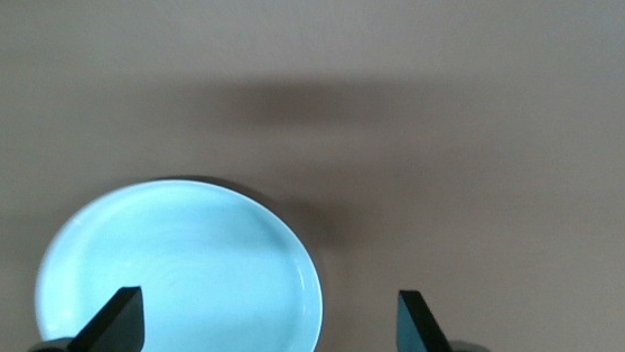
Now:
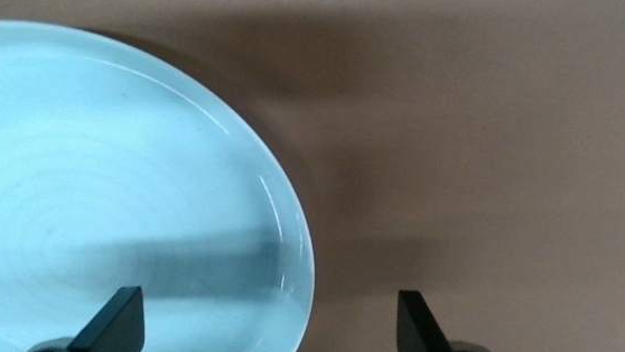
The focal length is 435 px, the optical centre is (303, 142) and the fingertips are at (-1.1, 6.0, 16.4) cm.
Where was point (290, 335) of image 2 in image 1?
[311, 338]
